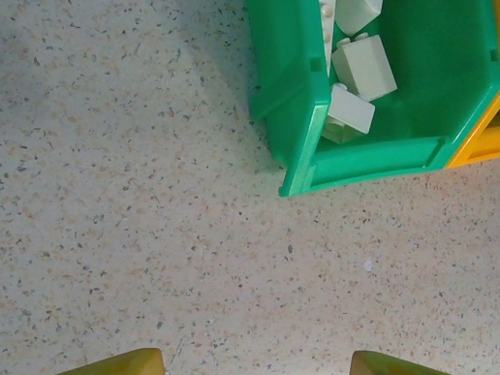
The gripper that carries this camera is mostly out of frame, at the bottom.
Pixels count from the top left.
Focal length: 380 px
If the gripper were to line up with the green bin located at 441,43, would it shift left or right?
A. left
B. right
B

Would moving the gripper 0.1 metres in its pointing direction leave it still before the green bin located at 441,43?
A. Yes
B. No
A

